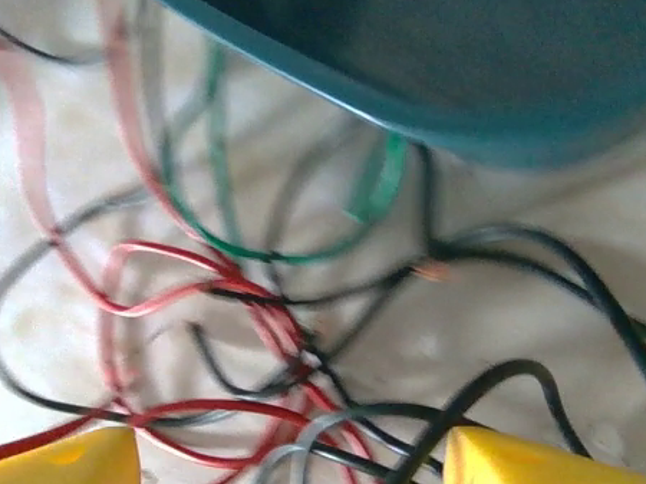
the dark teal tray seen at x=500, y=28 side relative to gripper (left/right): right
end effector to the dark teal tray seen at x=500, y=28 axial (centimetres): 10.1
